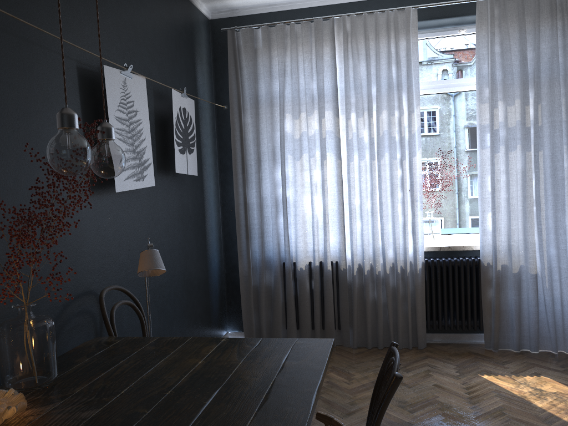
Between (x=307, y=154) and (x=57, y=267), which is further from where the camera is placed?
(x=307, y=154)

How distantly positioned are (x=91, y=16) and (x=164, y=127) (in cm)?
96

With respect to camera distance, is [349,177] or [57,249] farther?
[349,177]

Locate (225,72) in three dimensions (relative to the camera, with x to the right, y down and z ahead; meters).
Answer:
(-0.53, -1.34, 4.45)

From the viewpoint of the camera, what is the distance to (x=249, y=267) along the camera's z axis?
434cm

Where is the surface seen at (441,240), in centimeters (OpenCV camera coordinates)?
(135, 17, 422)

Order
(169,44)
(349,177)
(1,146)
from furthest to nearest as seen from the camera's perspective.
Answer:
(349,177) > (169,44) > (1,146)

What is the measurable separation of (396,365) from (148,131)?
2.13 m

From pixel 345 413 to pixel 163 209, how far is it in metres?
1.77

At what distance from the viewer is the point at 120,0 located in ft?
9.52

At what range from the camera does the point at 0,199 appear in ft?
6.35

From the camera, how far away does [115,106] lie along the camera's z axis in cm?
263

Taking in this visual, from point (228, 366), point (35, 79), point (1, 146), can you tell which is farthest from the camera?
point (35, 79)

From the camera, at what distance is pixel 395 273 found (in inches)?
160

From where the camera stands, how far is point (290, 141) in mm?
4234

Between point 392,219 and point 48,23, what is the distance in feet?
9.28

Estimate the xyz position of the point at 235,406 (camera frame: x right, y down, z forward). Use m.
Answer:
(-0.15, 0.56, 1.47)

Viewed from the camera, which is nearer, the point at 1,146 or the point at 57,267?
the point at 1,146

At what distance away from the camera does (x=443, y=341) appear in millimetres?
4209

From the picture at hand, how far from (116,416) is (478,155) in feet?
11.1

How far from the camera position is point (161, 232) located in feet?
10.9

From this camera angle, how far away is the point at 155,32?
3.35m

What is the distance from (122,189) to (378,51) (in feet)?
7.90
